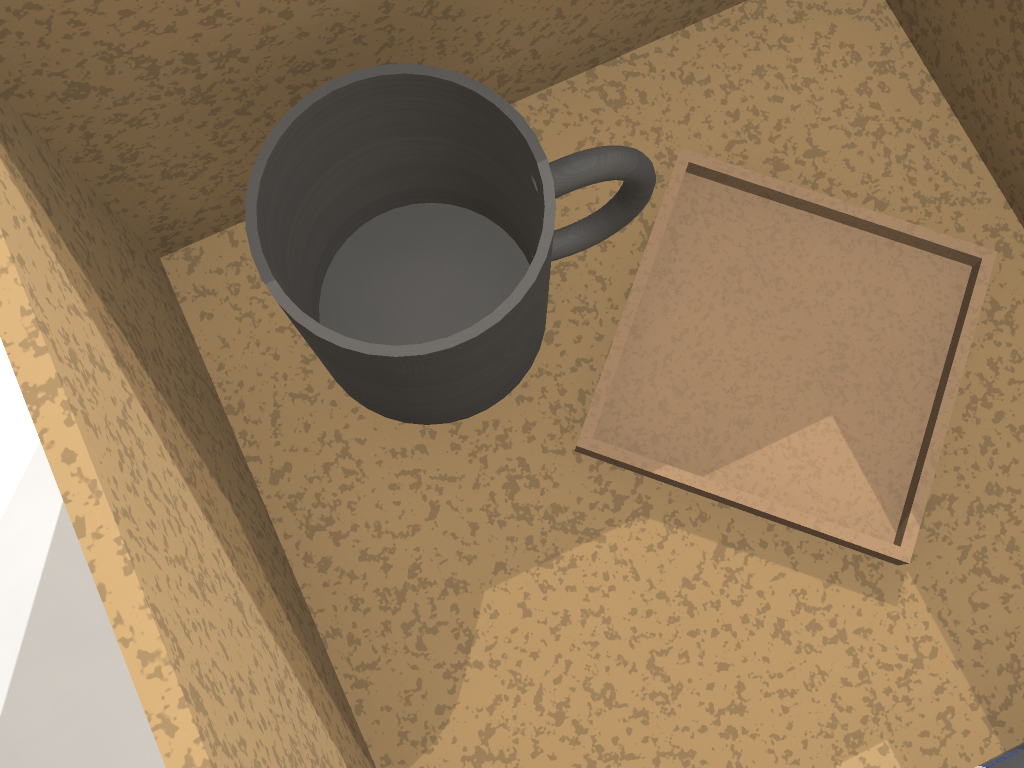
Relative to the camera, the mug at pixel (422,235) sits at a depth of 39.5 centimetres.
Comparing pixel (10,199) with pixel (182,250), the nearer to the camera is pixel (10,199).
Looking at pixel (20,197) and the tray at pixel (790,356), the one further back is the tray at pixel (790,356).
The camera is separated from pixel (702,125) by 40.8 centimetres.
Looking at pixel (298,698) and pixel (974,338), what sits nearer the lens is pixel (298,698).
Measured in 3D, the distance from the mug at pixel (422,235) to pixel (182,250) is 8.7 centimetres.
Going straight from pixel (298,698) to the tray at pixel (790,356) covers 20.1 centimetres.
